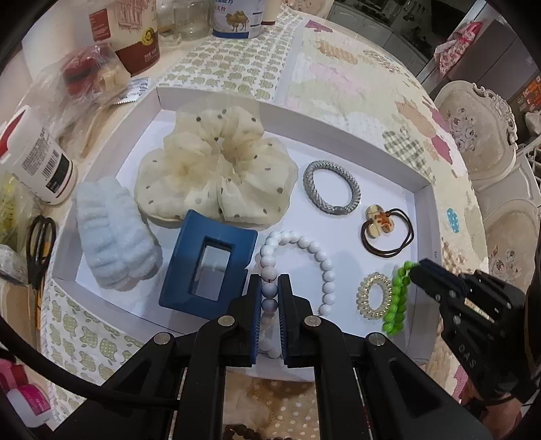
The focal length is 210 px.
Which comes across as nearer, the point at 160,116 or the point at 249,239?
the point at 249,239

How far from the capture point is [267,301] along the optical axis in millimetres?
126

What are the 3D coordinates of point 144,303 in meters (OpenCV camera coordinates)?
(-0.095, 0.057, 0.129)

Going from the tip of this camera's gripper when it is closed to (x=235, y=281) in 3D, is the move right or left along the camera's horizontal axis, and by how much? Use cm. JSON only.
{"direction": "left", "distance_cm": 2.1}

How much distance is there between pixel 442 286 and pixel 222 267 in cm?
17.8

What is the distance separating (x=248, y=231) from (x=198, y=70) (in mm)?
258

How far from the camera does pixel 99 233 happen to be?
3.78 inches

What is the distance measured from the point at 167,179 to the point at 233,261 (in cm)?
7.6

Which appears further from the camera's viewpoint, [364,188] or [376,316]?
[364,188]

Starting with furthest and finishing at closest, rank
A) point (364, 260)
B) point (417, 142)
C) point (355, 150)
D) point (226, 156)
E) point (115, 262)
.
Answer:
point (417, 142)
point (355, 150)
point (364, 260)
point (226, 156)
point (115, 262)

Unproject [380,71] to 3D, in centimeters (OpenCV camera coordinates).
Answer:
(27.7, -39.2, 35.6)

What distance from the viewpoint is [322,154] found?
0.675 ft

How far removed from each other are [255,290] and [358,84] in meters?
0.39

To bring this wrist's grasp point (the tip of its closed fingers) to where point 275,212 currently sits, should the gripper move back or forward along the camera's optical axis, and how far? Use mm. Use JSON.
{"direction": "forward", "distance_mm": 28}

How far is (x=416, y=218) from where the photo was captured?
21.3 centimetres

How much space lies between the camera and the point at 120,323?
0.10m

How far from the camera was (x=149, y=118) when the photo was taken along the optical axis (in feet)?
0.57

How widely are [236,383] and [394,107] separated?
0.47 meters

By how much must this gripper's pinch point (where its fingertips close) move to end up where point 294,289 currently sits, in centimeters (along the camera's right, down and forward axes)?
(1.9, 1.3, 2.6)

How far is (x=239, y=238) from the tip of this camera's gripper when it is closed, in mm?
34

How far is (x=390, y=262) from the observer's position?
0.602 ft

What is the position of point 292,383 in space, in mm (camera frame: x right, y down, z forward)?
(18, 127, 134)

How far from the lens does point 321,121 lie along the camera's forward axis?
0.18m

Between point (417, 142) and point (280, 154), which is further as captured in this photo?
point (417, 142)

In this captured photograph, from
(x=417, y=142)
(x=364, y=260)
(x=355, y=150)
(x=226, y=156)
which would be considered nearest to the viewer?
(x=226, y=156)

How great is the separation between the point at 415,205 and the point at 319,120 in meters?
0.16

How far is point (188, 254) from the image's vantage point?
0.394 feet
